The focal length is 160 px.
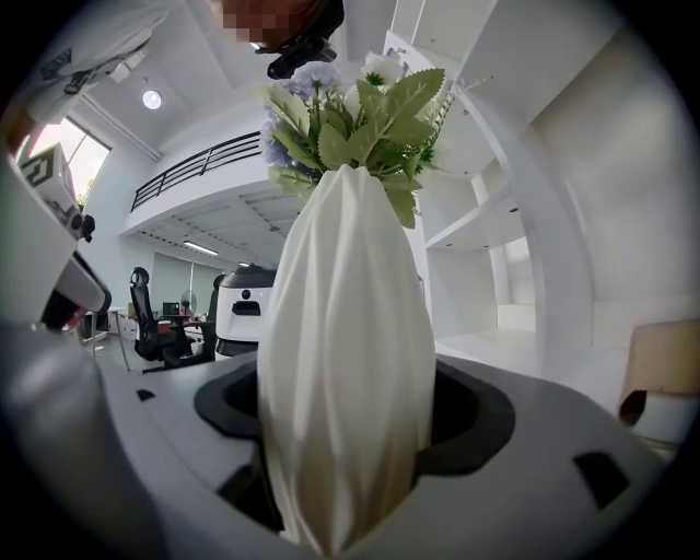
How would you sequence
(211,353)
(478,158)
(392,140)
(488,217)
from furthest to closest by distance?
(211,353)
(478,158)
(488,217)
(392,140)

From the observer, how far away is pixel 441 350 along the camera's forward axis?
12.98 inches

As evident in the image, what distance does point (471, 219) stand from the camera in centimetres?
23.8

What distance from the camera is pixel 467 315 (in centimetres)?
39.1

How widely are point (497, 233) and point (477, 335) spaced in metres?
0.259

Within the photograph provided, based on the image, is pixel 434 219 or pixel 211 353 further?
pixel 211 353

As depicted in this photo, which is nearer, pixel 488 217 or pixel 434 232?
pixel 488 217

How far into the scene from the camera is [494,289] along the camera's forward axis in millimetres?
405

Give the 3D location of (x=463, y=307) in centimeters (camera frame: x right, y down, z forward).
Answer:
(30.6, 8.5, 39.3)

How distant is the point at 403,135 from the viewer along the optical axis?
0.099 meters

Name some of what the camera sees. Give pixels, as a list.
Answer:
- white ribbed vase [345,362]

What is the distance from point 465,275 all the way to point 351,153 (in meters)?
0.447

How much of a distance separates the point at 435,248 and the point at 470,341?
24.8 cm

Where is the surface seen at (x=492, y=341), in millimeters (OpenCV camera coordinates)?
(318, 146, 286)

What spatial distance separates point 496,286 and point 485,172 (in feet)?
1.192

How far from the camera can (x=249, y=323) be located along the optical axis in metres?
0.804

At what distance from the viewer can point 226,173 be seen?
1.814 m

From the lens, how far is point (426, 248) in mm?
404
